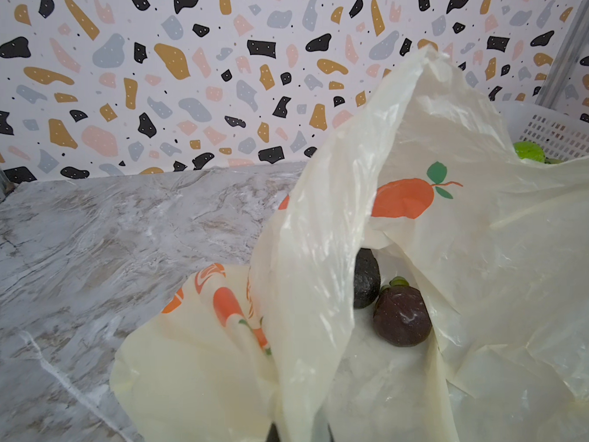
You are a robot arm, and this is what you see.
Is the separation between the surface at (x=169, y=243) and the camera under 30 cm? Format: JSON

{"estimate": false}

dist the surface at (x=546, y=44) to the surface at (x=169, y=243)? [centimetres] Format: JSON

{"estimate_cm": 85.8}

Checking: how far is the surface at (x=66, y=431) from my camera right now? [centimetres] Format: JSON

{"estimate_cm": 25.3}

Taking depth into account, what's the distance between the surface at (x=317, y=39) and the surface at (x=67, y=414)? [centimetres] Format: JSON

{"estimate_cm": 62.4}

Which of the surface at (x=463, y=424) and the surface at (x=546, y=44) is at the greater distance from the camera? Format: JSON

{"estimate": "surface at (x=546, y=44)"}

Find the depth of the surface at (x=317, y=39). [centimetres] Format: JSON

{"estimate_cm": 57.1}

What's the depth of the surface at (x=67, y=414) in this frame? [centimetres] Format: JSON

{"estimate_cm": 26.4}

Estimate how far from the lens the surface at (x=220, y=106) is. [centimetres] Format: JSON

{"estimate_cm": 60.0}

